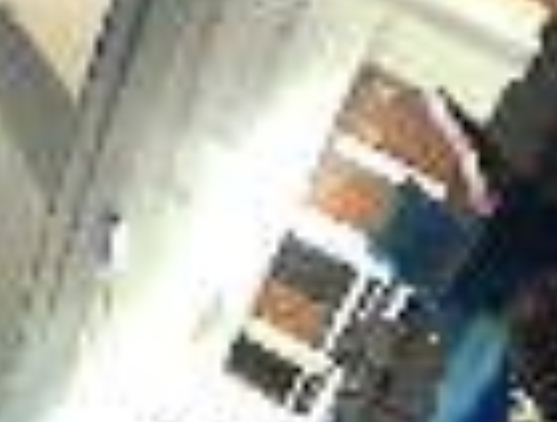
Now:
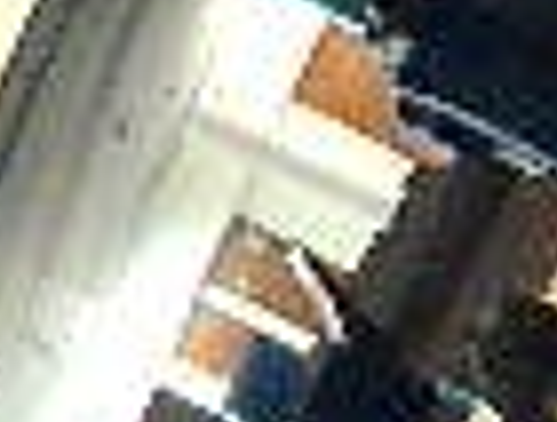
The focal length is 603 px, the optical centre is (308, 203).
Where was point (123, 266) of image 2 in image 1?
[256, 115]
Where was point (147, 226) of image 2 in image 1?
[279, 75]
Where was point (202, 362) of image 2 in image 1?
[331, 210]
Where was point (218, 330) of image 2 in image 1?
[347, 178]
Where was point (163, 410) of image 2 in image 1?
[291, 257]
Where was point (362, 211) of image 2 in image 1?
[496, 58]
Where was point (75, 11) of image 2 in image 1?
out of view
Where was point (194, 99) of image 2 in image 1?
out of view
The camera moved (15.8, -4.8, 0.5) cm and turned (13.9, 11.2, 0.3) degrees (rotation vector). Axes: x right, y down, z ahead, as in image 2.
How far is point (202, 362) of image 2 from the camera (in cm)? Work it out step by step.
Match in image 1: (331, 210)
Lens distortion: small
With the camera's turn undone = (331, 210) rotated by (-13.9, -11.2, -0.3) degrees = (211, 361)
Disparity in x = 211 - 202 = 9 px, too small to triangulate
Depth ~ 597.2 cm
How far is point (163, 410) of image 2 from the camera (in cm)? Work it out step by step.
Match in image 1: (291, 257)
Lens distortion: too large to triangulate
Depth ~ 590.3 cm
